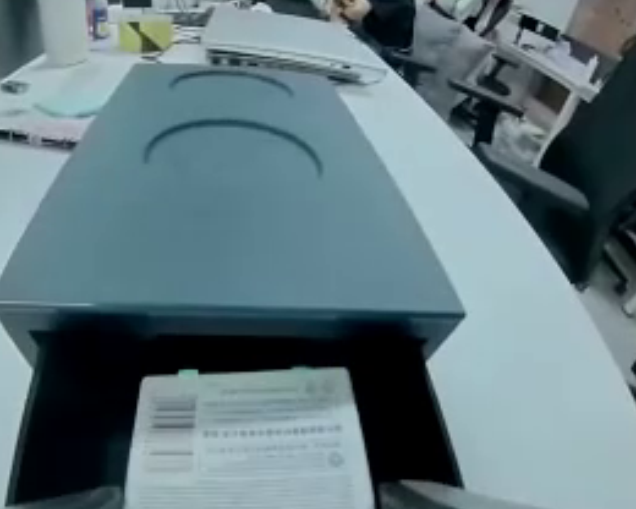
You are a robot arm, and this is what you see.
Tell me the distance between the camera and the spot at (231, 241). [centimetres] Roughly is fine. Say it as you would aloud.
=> twelve centimetres
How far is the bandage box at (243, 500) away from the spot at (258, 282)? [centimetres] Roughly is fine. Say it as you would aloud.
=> six centimetres
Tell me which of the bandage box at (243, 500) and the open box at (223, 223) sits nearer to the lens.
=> the bandage box
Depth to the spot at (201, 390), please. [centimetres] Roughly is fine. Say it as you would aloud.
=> nine centimetres
